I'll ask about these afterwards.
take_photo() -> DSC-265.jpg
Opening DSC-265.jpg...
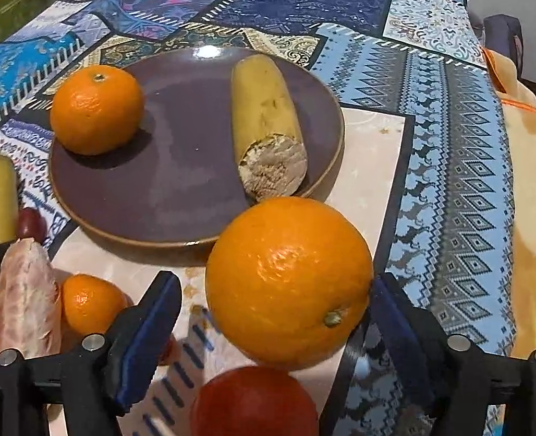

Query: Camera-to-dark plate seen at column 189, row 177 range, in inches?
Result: 7.2 in
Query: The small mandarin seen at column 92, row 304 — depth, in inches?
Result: 4.8 in
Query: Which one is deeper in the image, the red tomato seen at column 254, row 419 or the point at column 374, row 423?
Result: The point at column 374, row 423
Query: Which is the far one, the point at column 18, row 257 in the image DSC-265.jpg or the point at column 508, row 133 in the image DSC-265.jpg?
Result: The point at column 508, row 133 in the image DSC-265.jpg
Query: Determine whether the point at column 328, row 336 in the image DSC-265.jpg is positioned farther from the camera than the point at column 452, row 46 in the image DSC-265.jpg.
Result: No
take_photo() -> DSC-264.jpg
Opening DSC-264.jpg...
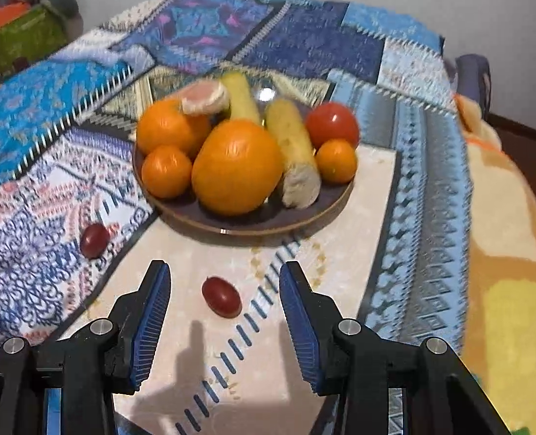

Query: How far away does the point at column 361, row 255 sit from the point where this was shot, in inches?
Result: 8.5 in
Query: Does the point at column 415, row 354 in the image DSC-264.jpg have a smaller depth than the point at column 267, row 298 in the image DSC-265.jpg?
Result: Yes
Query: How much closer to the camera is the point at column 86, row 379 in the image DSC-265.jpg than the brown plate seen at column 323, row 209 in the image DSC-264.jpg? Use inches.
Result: 6.1 in
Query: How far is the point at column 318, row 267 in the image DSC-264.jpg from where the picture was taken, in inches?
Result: 8.2 in
